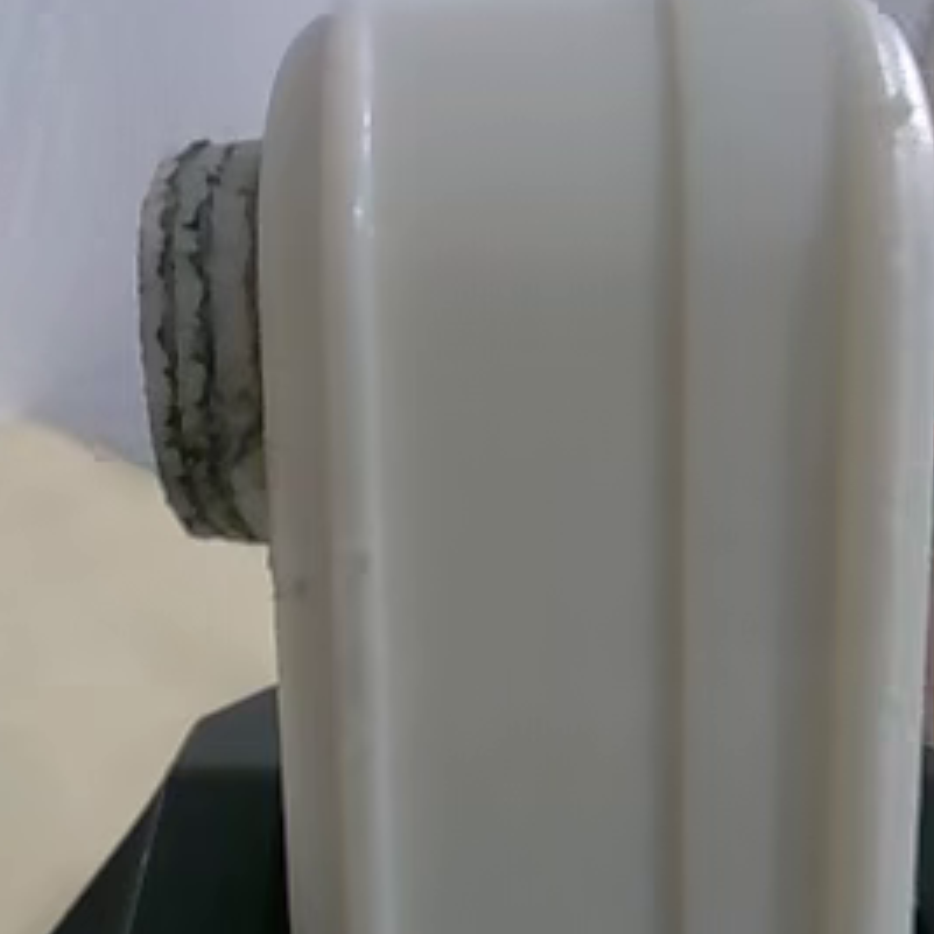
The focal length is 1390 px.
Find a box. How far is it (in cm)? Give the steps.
Position in the image: (606, 697)
Edges: (281, 731), (924, 707)
Apparent size = sqrt((924 - 281)^2 + (731 - 707)^2) = 643 px
Actual size ≈ 2.9 cm
Depth = focal length * actual size / apparent size = 1390 * 2.9 / 643 = 6.3 cm
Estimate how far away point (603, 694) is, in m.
0.060
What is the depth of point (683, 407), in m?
0.060
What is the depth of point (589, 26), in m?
0.062
